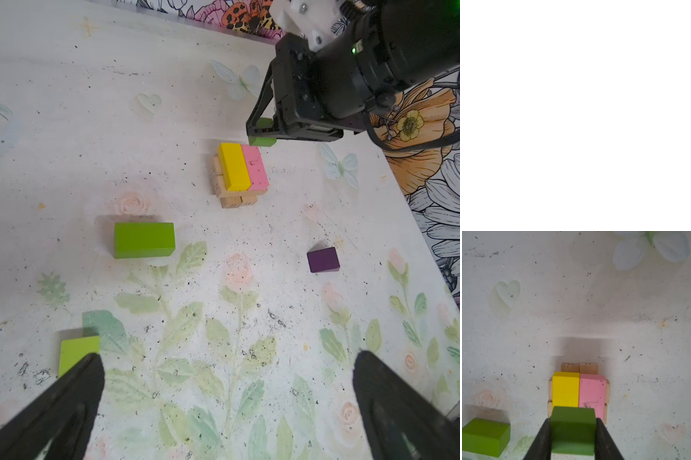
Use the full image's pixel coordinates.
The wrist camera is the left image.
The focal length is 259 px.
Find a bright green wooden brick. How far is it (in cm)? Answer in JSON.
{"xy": [144, 239], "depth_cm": 27.0}
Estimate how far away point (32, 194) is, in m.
0.269
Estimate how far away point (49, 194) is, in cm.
27.6
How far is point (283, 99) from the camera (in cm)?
20.9
